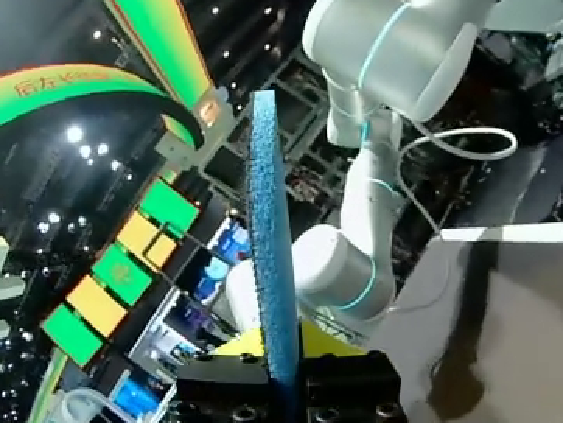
Query: How far is the spot at pixel (70,221) from where the picture was taken? Measure in m. A rough figure will do.
Result: 5.9m
Query: How far off is the spot at pixel (76,349) from whoever took this picture? Measure in m. A rough figure will do.
Result: 5.8m
Query: Guess how far the spot at pixel (120,402) is from the lens. Measure in m. A rough figure will do.
Result: 5.3m
